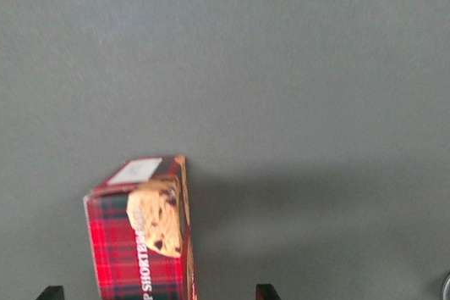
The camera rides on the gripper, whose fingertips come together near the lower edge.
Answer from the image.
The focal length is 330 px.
<question>The plaid box near <150, 269> closer than 5 cm to the fingertips? Reply YES or NO.</question>
<answer>YES</answer>
